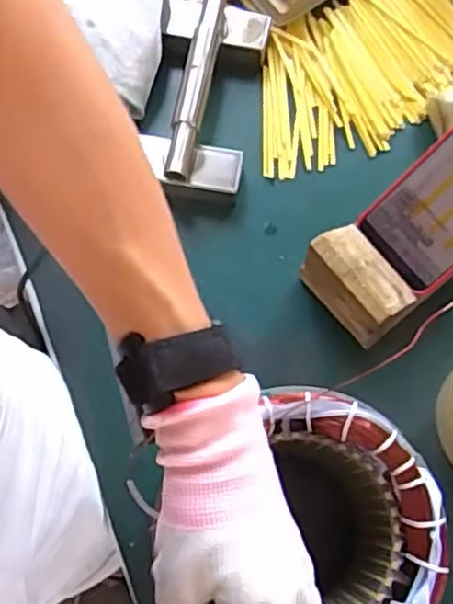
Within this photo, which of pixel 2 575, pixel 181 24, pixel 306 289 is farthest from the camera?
pixel 181 24

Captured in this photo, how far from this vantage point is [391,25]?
2.027ft

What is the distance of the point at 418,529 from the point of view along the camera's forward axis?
336 millimetres

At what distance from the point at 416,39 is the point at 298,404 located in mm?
412

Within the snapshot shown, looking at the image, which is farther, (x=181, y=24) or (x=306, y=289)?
(x=181, y=24)

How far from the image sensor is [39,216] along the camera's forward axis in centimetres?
29.9

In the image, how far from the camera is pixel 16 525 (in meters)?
0.399

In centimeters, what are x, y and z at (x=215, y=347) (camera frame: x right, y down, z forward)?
(-0.5, 2.0, 29.9)

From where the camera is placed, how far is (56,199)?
289 mm

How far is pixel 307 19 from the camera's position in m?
0.623

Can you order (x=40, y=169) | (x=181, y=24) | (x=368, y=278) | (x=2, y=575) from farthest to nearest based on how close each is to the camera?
(x=181, y=24) > (x=368, y=278) > (x=2, y=575) > (x=40, y=169)

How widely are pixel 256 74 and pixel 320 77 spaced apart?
5.8 centimetres

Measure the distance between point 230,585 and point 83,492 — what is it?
228 millimetres

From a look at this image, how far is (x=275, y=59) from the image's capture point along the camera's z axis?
61.4cm

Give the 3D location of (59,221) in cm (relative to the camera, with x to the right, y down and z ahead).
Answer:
(-7.2, -3.5, 29.3)

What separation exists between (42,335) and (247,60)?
0.975ft

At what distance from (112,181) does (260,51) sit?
359 millimetres

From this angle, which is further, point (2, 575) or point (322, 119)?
point (322, 119)

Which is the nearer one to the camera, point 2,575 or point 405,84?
point 2,575

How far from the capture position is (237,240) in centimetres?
57.0

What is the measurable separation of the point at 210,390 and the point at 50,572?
0.283m

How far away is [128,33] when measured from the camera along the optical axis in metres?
0.563

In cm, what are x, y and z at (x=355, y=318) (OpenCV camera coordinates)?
(9.7, 1.3, 50.7)
